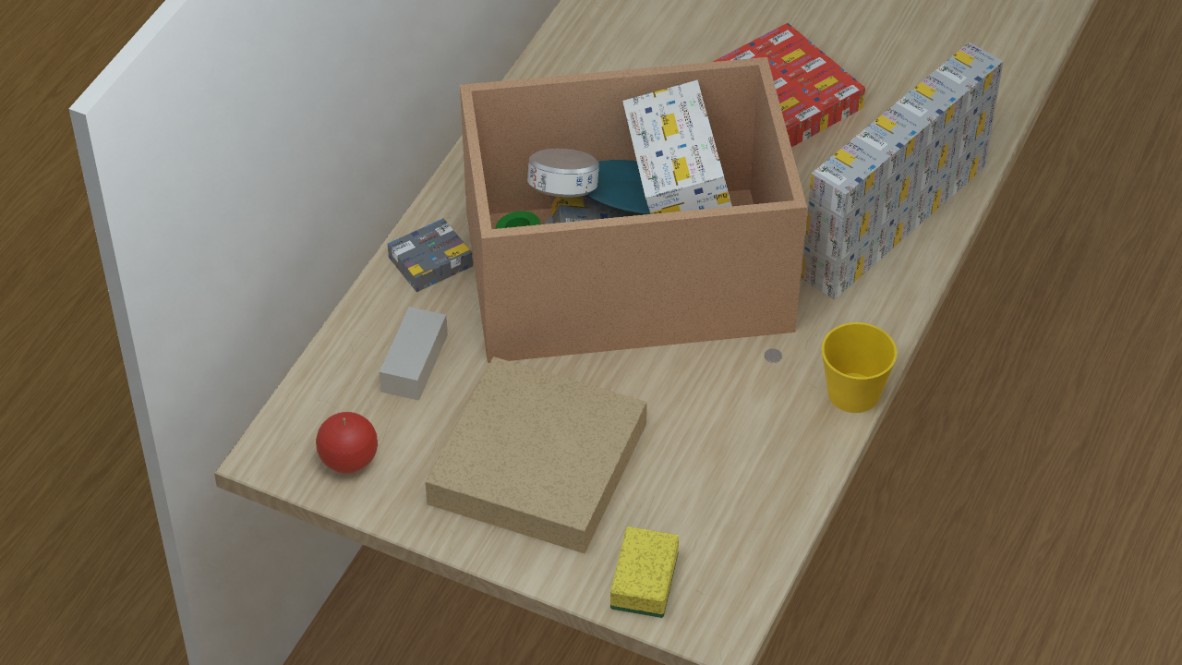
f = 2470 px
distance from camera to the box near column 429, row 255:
3.08 meters
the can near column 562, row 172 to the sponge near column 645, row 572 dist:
0.50 meters
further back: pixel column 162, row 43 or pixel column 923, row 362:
pixel column 923, row 362
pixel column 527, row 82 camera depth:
3.01 meters
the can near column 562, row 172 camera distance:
2.94 meters
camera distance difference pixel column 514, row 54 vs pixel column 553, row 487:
0.73 meters
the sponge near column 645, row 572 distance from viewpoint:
2.75 meters
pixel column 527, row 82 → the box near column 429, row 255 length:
0.25 meters
